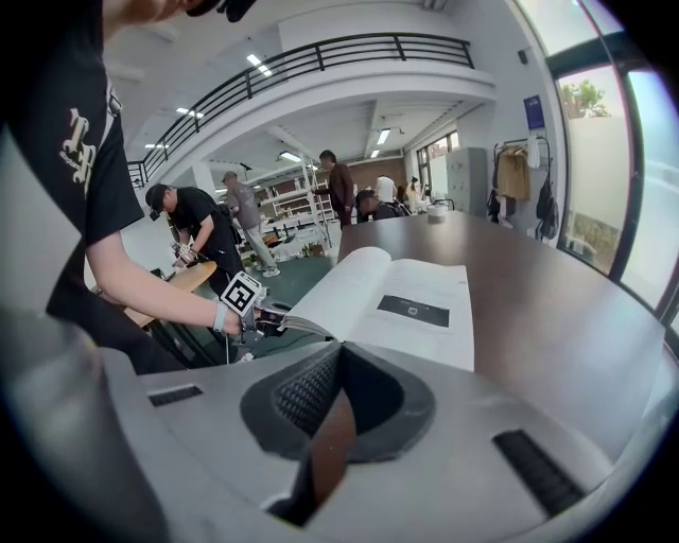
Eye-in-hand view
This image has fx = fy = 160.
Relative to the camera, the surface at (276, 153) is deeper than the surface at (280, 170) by 1.70 metres.
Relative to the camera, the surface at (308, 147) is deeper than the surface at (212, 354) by 3.02 metres.
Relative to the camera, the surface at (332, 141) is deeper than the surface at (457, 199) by 1.24 metres.
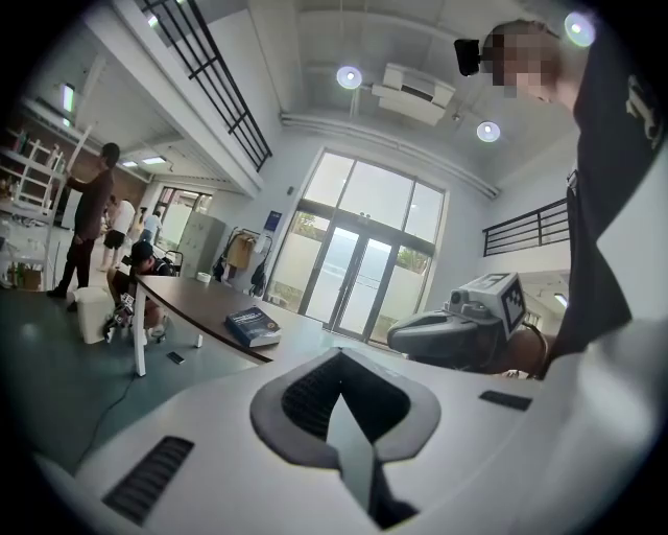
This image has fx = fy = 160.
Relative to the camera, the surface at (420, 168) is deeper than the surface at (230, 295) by 2.33 metres.
